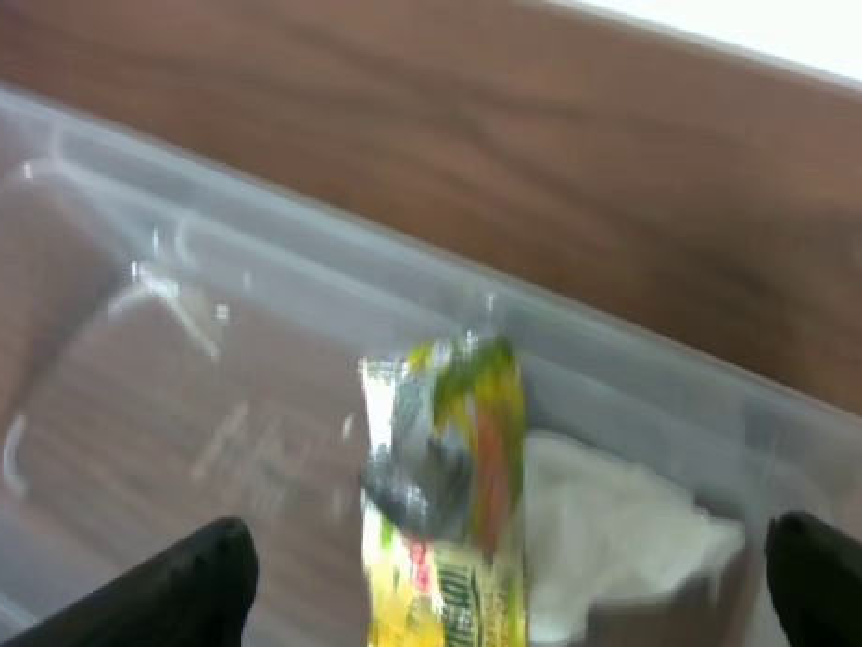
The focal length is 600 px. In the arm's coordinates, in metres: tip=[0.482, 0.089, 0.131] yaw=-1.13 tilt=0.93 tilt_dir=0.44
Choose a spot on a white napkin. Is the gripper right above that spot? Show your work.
White napkin: pixel (625, 538)
Where the gripper would land: (509, 592)
Gap right in the picture ≈ 0.041 m
Gap up in the picture ≈ 0.018 m
Picture right, in the arm's axes = (cos(yaw), sin(yaw)) = (cos(-1.13), sin(-1.13)) = (0.427, -0.904)
Picture up, in the arm's axes = (-sin(yaw), cos(yaw)) = (0.904, 0.427)
Move = gap right × picture right + gap up × picture up = 0.041 × (0.427, -0.904) + 0.018 × (0.904, 0.427) = (0.034, -0.029) m
Goal = tip + move = (0.482, 0.089) + (0.034, -0.029) = (0.516, 0.060) m
Distance to move = √(0.034² + (-0.029)²) = 0.045 m
Lined up (within 0.02 m)? 0.045 ≥ 0.02, so no
